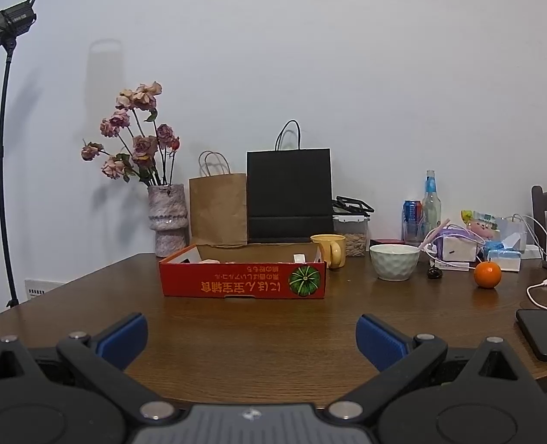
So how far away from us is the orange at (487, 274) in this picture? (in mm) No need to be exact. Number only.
564
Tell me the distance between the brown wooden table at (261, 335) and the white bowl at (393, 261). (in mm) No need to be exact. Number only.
361
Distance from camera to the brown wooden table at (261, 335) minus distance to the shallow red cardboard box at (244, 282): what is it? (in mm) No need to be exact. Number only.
-151
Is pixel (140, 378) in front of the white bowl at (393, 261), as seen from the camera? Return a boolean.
True
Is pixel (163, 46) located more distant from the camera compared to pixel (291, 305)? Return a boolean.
True
